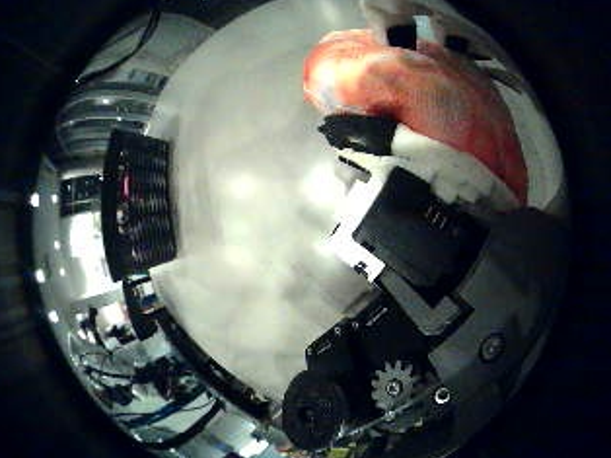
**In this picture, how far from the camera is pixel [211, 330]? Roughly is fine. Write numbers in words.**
Twenty-two centimetres

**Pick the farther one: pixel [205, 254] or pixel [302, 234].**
Pixel [205, 254]

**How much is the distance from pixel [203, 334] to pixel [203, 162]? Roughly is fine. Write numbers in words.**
Thirty-six centimetres

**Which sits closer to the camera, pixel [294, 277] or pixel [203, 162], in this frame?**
Pixel [294, 277]

